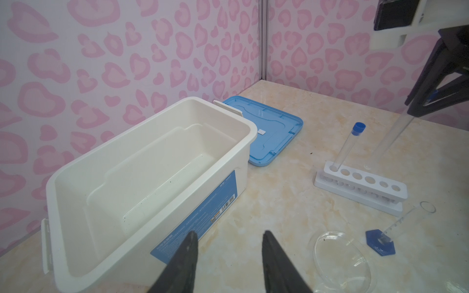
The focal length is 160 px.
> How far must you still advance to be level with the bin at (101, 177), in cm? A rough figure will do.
Looks like 22 centimeters.
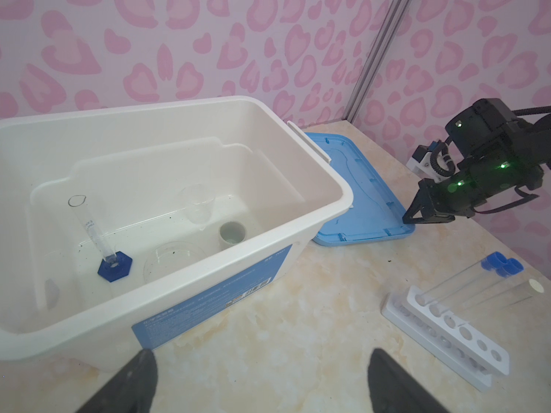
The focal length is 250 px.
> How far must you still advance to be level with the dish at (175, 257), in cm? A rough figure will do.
Looks like 25 centimeters.
